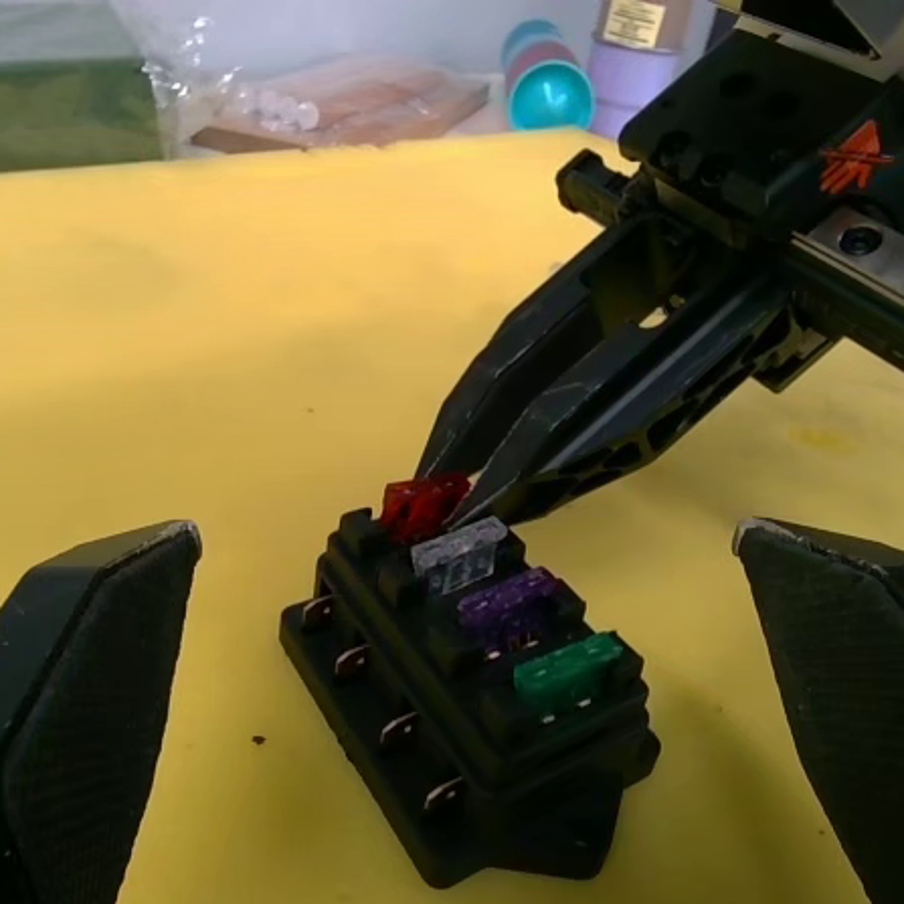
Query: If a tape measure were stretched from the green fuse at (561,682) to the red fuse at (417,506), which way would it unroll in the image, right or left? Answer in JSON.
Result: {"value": "left"}
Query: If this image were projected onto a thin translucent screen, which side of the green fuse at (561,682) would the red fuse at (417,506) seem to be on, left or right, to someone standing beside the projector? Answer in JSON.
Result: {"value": "left"}
